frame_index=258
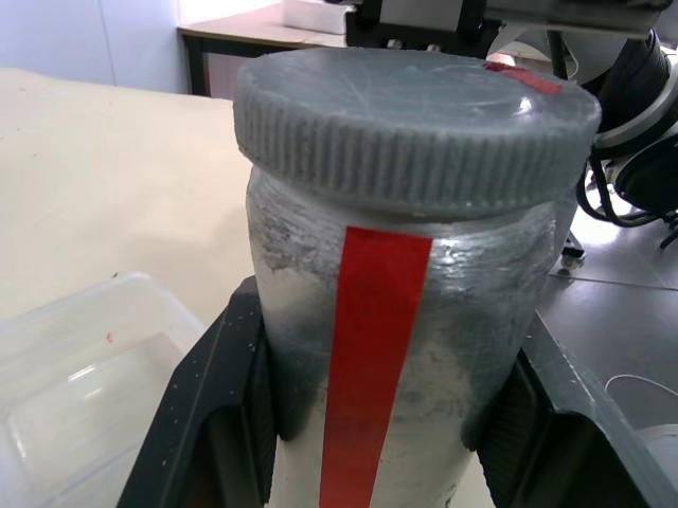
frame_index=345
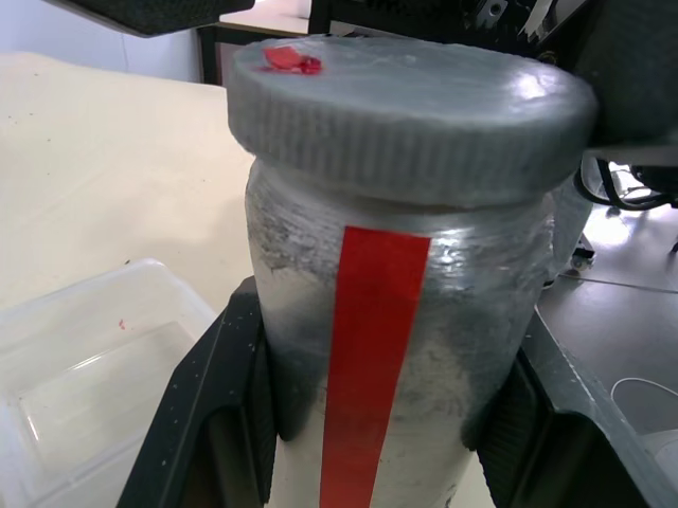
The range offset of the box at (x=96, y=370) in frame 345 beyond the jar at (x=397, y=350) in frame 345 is 17 centimeters.
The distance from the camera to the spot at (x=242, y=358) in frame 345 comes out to 6 centimeters.
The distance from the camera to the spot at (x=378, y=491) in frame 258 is 7 centimeters.
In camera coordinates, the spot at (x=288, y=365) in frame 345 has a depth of 7 centimeters.
